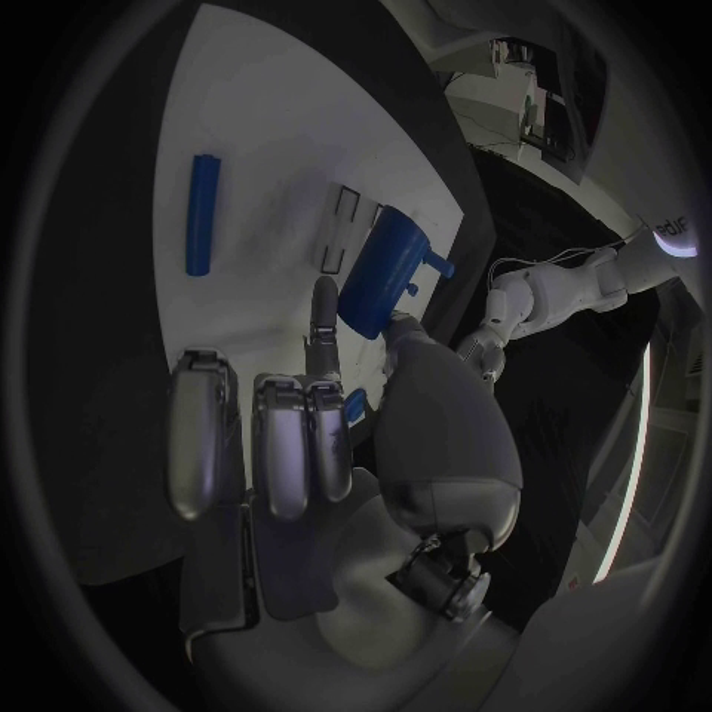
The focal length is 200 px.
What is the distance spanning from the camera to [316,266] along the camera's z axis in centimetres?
15.5

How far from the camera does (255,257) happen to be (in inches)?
4.78

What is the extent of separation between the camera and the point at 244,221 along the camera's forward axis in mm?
104

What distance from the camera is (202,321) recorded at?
11.4cm

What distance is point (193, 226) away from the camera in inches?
2.99

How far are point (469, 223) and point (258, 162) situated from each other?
0.392m

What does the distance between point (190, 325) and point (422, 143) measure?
0.251 metres

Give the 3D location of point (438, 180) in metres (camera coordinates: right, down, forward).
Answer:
(0.111, -0.178, 0.203)

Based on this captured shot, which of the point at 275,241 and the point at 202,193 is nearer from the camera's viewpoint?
the point at 202,193

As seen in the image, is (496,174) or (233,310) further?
(496,174)

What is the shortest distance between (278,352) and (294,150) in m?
0.131

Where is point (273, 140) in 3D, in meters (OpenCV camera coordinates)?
(-0.046, -0.104, 0.088)

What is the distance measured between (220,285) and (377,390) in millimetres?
329

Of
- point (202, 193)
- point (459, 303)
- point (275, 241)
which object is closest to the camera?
point (202, 193)

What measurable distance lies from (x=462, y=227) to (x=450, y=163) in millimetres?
134

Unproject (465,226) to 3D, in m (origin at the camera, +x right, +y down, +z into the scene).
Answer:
(0.220, -0.200, 0.320)

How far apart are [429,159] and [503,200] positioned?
119.4cm

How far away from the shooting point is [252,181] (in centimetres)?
9.5

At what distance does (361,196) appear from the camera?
137mm

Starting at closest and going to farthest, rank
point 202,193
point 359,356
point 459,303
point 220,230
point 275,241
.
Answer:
point 202,193, point 220,230, point 275,241, point 359,356, point 459,303

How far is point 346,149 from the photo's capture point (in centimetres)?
12.0

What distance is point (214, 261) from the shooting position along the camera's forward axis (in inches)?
4.05

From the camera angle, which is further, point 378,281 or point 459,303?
point 459,303
